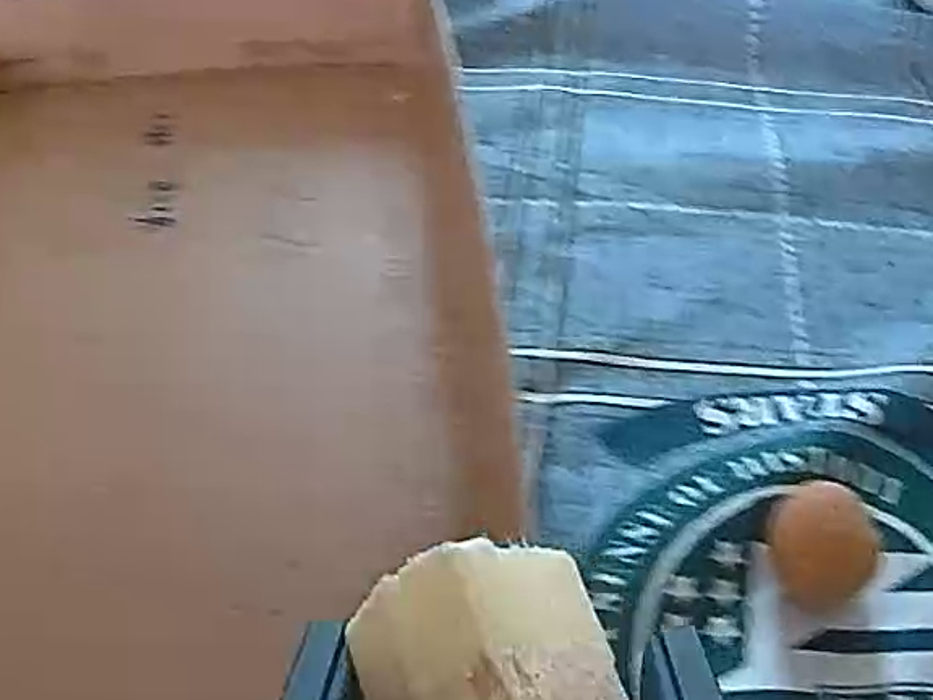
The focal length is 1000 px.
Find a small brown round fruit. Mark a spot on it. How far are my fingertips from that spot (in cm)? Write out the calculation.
Where the fingertips would meet: at (502, 653), depth ~ 13.1 cm
Small brown round fruit: at (825, 551), depth ~ 20.8 cm
Forward = object depth - fingertip depth = 20.8 - 13.1 = 7.7 cm
Right of the fingertips ~ 7.0 cm
Down from the fingertips ~ 0.0 cm
Straight-line distance = sqrt(forward**2 + right**2 + down**2) = sqrt(7.7**2 + 7.0**2 + 0.0**2) = 10.4 cm
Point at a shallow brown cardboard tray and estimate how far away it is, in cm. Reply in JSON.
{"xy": [114, 354], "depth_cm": 26.0}
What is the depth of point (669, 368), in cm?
26.8
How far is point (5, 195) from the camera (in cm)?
30.8
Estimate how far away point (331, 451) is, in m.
0.242
